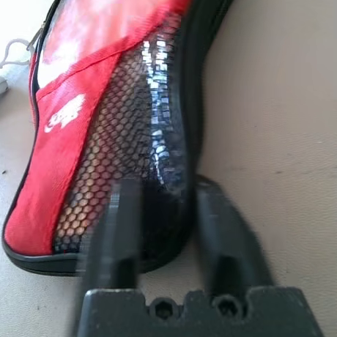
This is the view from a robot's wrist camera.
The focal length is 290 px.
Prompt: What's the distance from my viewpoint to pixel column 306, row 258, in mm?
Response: around 108 millimeters

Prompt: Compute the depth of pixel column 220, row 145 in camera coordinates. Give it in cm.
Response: around 14.6 centimeters

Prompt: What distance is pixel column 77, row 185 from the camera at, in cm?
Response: around 13.6 centimeters

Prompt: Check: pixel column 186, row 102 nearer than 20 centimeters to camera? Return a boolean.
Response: true

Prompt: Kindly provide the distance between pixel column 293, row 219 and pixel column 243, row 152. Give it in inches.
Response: around 1.5 inches

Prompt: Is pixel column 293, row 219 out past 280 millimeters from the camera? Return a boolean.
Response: false

